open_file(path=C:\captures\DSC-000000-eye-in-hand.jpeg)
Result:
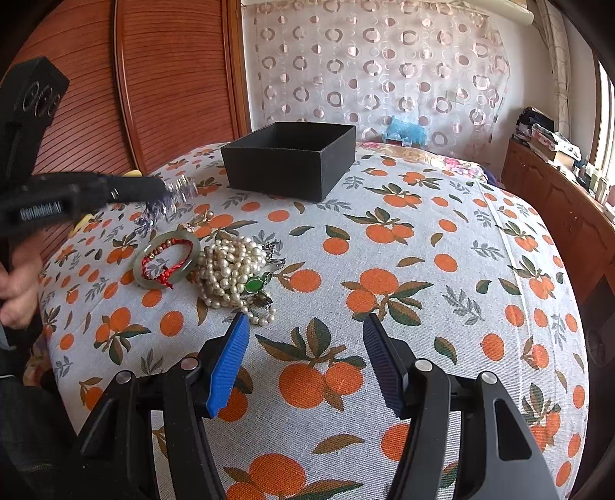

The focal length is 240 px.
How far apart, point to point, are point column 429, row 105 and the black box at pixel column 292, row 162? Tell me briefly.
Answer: Straight line: 2029 millimeters.
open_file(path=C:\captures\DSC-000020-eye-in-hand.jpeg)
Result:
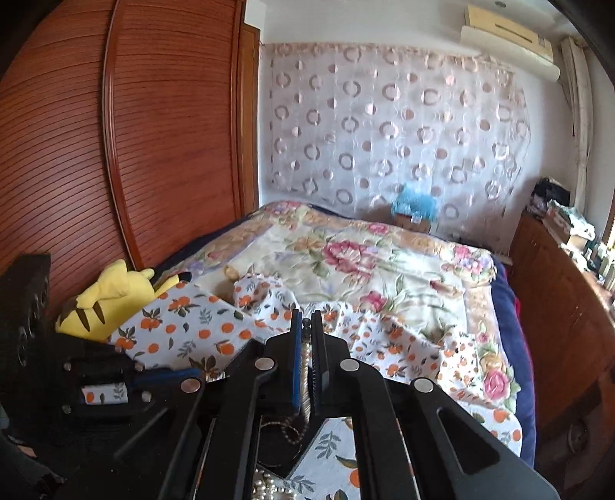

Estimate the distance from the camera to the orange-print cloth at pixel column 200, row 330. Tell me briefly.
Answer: About 353 millimeters from the camera.
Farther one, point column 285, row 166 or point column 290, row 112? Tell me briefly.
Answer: That would be point column 285, row 166.
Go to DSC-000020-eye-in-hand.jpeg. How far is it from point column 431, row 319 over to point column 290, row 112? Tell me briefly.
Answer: 1953 millimeters
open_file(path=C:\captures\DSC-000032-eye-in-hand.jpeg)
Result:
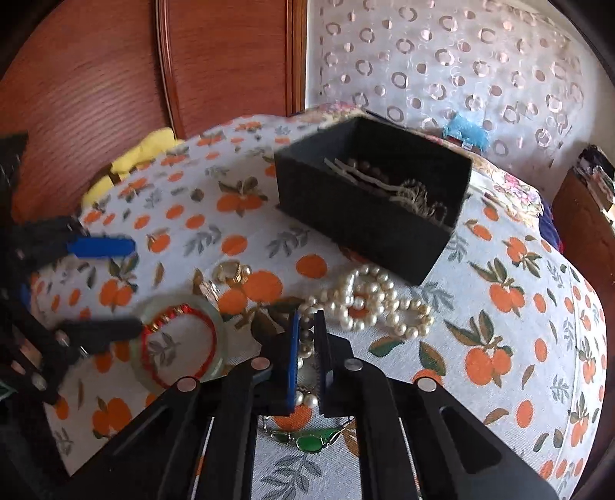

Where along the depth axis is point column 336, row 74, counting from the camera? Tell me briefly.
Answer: I'd say 1629 millimeters.
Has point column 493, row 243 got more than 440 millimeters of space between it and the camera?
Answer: No
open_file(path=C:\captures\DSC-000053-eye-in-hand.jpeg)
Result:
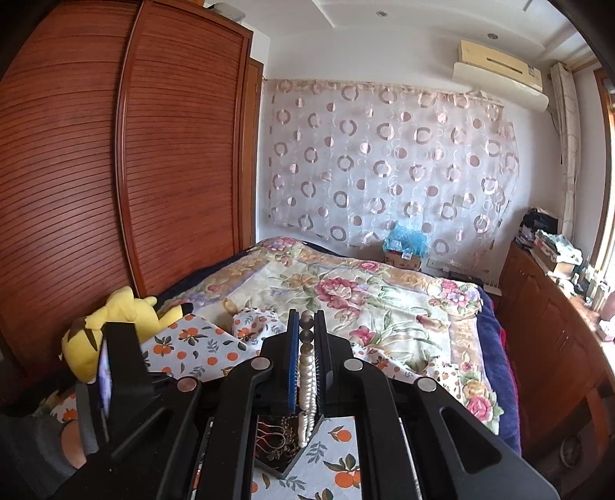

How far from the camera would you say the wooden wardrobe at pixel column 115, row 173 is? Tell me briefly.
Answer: 621 millimeters or so.
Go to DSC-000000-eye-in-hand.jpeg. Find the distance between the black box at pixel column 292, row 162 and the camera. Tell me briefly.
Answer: About 221 millimeters from the camera.
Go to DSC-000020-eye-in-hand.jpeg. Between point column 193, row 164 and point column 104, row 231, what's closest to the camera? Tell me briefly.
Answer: That would be point column 104, row 231.
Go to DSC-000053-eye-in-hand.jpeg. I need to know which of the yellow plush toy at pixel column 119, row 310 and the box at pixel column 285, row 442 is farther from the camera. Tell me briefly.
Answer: Probably the yellow plush toy.
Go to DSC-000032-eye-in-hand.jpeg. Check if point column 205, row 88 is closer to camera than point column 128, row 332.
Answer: No
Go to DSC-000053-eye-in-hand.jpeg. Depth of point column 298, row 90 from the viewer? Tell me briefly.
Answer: The depth is 1786 millimeters.
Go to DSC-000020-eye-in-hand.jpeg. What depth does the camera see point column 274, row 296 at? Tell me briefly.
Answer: 705 millimeters or so.
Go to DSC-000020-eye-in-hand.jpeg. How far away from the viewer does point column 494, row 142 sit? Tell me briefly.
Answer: It's about 1218 millimeters away.
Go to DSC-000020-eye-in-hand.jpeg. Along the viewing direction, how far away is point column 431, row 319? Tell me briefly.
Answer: Looks like 745 millimeters.
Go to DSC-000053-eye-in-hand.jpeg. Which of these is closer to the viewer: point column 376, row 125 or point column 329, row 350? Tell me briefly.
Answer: That would be point column 329, row 350.
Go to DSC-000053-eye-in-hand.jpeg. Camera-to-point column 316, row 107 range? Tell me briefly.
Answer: Its depth is about 1792 millimeters.
